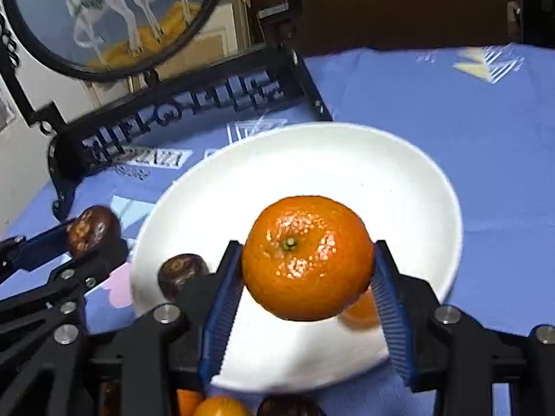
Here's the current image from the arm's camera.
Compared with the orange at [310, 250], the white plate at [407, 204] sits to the right in the photo.
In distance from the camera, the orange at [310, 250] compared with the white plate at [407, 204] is closer.
